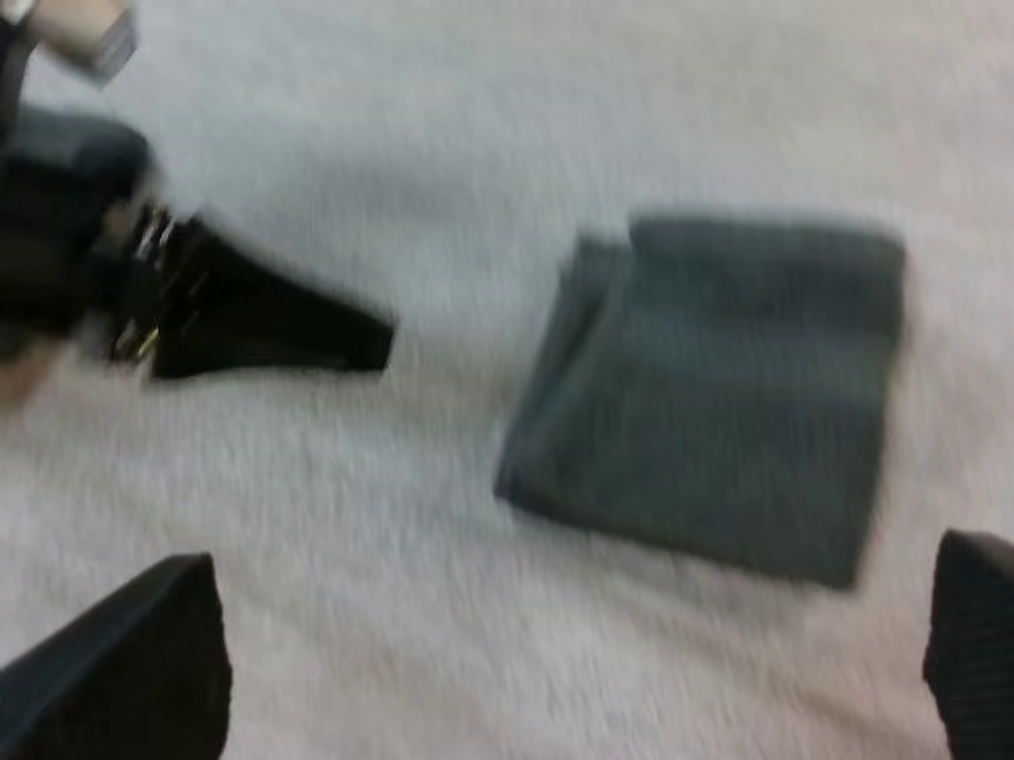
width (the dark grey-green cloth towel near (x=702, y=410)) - 0.151 metres
